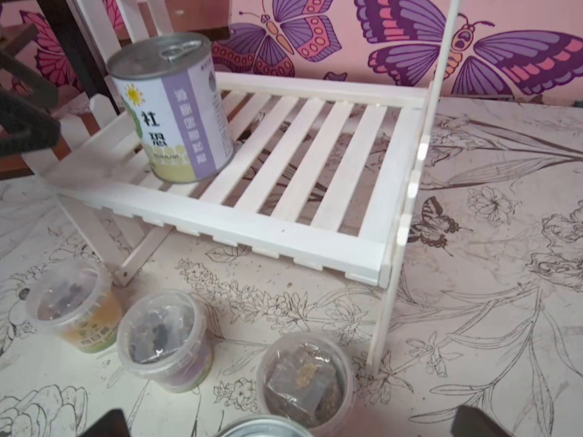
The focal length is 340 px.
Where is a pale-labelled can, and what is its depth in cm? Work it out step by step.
Location: (162, 71)
Opposite edges: (132, 118), (220, 99)
Span in pixels = sqrt((220 - 132)^2 + (118 - 99)^2) = 90 px
True span: about 6.4 cm
Depth = focal length * true span / span in pixels = 340 * 6.4 / 90 = 24.2 cm
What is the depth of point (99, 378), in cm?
32.1
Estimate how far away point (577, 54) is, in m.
0.508
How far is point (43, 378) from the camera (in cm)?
32.7
